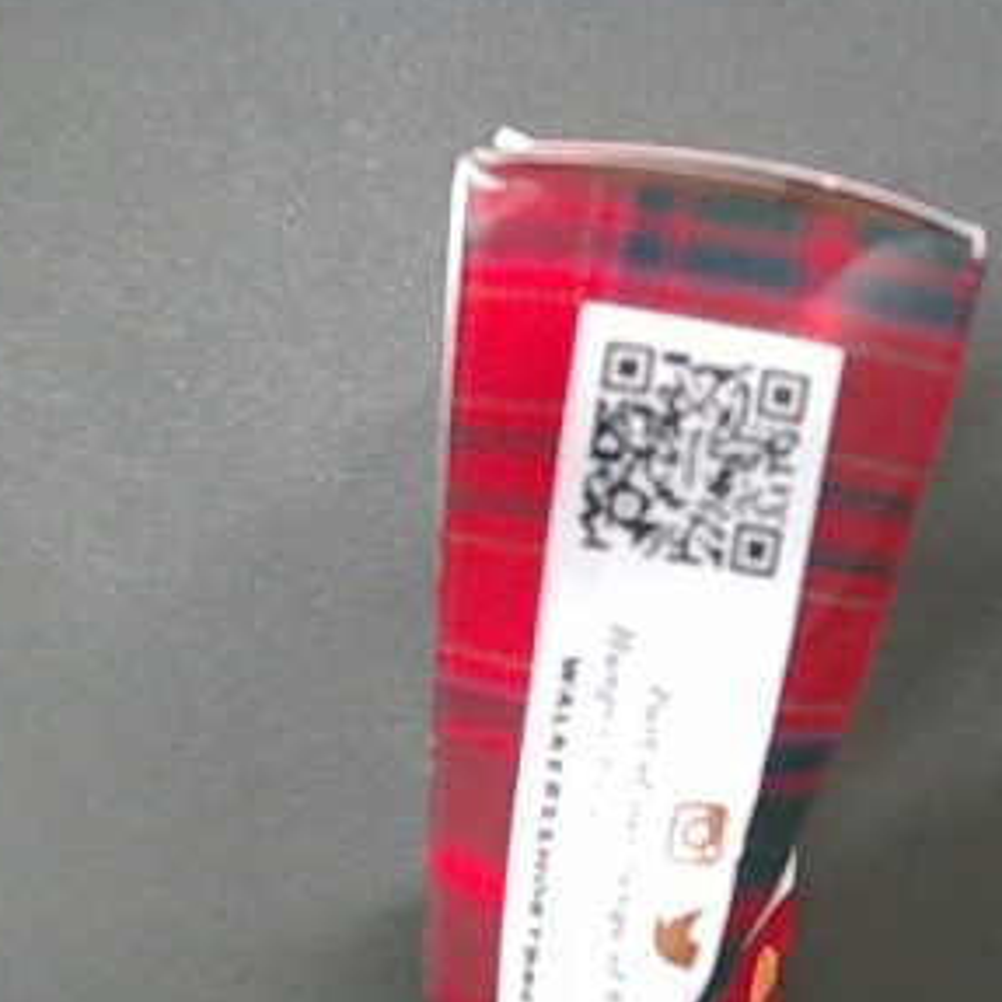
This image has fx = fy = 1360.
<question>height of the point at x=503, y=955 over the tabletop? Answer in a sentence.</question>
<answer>Its height is 9.9 cm.</answer>
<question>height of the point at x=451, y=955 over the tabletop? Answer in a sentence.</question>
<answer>It's 9.6 cm up.</answer>
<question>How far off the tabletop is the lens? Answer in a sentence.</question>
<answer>The camera is at 20.2 cm.</answer>
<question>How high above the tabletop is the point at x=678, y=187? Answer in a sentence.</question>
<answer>It's 10.2 cm up.</answer>
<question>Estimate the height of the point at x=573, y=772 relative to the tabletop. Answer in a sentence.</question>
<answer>Its height is 10.0 cm.</answer>
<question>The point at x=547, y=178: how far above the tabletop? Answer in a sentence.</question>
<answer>It's 10.2 cm up.</answer>
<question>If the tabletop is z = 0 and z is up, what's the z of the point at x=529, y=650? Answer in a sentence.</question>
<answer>Its height is 10.0 cm.</answer>
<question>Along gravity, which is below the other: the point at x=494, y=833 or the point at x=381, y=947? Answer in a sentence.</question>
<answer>The point at x=381, y=947 is lower.</answer>
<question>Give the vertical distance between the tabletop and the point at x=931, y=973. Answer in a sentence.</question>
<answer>It's 0.0 cm up.</answer>
